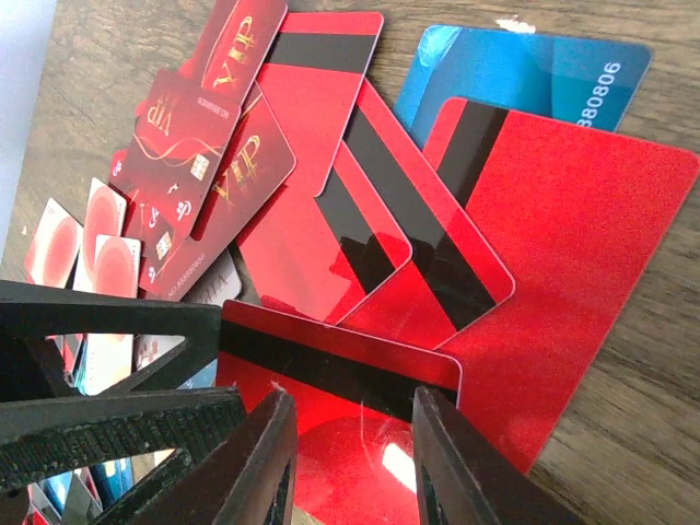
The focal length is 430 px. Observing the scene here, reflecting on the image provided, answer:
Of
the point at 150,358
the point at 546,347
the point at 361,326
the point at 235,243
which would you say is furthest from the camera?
the point at 150,358

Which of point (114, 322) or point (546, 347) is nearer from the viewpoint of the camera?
point (546, 347)

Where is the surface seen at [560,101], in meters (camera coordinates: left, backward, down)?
(-0.044, -0.087, -0.033)

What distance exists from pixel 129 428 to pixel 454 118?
3.92 inches

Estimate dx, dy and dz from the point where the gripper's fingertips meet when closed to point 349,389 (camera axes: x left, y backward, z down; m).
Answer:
(0.001, -0.018, 0.000)

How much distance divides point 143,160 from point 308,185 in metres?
0.111

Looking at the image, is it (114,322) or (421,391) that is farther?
(114,322)

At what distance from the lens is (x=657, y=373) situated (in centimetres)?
7.4

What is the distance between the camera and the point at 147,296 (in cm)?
19.1

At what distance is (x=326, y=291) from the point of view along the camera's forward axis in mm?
122

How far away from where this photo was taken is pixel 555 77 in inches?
3.49

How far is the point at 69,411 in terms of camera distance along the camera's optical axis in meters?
0.083

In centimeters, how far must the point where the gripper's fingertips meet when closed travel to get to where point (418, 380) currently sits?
1.7

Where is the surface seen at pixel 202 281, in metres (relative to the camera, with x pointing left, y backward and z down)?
(0.057, -0.167, 0.008)

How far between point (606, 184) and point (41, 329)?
15.5 cm

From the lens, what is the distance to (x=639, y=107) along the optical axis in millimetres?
79

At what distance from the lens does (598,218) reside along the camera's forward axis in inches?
3.19

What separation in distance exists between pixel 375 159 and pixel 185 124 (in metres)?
0.101

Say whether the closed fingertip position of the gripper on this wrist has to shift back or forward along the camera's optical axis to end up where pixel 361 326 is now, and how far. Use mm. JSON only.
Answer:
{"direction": "forward", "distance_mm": 18}

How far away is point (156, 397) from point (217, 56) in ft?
0.451

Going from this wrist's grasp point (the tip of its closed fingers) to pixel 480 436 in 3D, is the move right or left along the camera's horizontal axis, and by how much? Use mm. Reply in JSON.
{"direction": "right", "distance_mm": 20}

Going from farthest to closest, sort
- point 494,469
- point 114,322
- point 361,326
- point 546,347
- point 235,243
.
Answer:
point 235,243
point 114,322
point 361,326
point 546,347
point 494,469

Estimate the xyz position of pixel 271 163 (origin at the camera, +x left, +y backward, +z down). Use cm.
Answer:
(2.5, -14.0, -3.3)

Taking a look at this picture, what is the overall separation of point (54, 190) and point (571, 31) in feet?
1.114

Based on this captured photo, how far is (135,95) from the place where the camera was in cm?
22.9

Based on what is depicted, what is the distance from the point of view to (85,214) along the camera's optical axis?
262 millimetres

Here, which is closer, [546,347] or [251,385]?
[546,347]
